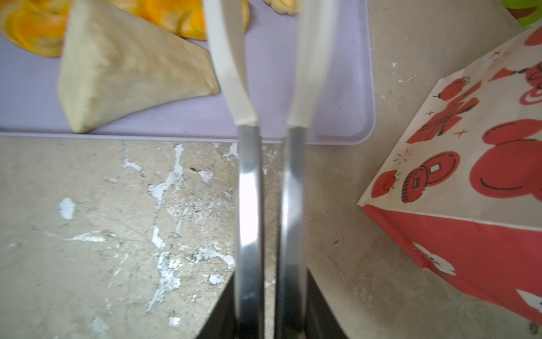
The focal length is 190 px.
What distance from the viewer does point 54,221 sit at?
16.1 cm

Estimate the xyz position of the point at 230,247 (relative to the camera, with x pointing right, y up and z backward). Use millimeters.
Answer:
(-38, -71, -186)

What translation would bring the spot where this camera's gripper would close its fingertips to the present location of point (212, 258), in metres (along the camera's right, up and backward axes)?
(-0.056, -0.029, -0.087)

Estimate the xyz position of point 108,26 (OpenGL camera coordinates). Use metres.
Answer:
(-0.103, 0.085, -0.121)

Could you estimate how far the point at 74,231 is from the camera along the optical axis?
163 mm

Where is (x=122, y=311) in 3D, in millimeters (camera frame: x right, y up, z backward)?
(-127, -115, -164)

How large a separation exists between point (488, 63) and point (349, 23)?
15.1cm

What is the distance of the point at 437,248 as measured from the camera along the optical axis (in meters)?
0.152

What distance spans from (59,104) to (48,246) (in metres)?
0.114

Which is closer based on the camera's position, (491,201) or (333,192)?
(491,201)

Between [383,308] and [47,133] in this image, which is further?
[383,308]

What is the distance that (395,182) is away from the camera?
0.190 metres

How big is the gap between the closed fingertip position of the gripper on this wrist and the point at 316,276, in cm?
12.7

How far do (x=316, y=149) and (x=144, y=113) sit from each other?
179mm

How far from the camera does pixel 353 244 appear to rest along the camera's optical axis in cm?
21.1

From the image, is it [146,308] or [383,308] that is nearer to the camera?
[146,308]

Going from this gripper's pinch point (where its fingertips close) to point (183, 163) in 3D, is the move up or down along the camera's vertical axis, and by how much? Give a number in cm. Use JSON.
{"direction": "up", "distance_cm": 5.6}

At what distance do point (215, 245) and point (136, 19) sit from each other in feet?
0.587

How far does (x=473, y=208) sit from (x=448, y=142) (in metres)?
0.071

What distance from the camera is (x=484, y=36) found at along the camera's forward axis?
0.291m

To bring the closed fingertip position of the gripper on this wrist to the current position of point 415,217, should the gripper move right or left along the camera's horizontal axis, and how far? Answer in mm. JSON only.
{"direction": "right", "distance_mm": 115}

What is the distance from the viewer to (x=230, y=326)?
0.066 m

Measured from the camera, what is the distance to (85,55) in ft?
0.408

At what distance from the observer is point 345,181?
0.218 meters

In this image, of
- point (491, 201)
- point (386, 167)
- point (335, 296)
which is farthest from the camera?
point (386, 167)

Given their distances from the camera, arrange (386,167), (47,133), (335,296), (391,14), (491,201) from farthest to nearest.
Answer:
(391,14), (386,167), (335,296), (47,133), (491,201)

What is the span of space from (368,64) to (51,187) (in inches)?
13.34
